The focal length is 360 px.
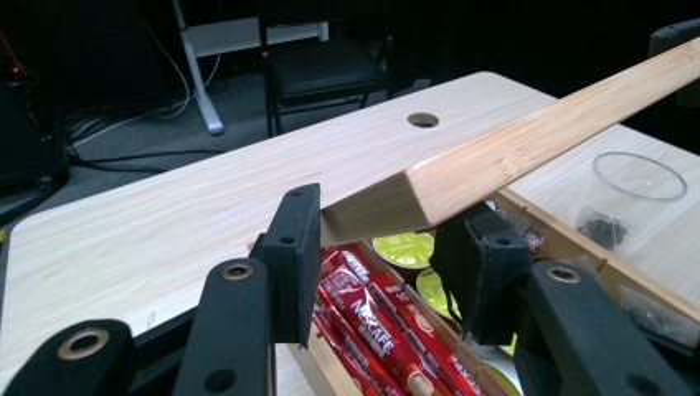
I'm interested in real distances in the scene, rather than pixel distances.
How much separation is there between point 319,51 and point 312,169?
1.068 metres

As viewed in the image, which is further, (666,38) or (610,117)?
(666,38)

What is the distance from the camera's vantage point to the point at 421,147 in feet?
1.700

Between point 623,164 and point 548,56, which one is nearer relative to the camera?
point 623,164

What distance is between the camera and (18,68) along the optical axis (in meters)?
1.529

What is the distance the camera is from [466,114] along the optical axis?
23.25 inches

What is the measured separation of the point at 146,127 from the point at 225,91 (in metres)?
0.519

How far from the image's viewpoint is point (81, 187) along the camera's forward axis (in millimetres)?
1442

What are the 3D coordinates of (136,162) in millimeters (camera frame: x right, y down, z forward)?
(-946, -158, 1575)

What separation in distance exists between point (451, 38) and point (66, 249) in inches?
67.14

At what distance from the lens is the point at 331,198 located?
0.433 meters

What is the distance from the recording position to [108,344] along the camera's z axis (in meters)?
0.053

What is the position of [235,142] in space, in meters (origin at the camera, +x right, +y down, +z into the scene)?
(-0.547, -0.264, 1.704)

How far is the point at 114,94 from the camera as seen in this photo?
1703 millimetres

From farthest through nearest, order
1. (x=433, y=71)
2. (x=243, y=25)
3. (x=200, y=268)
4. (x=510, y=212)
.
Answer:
(x=243, y=25)
(x=433, y=71)
(x=200, y=268)
(x=510, y=212)

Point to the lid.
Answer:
(537, 141)

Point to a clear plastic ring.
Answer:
[639, 175]

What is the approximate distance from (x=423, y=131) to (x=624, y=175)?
27.0 cm

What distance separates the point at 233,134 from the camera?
1756 mm
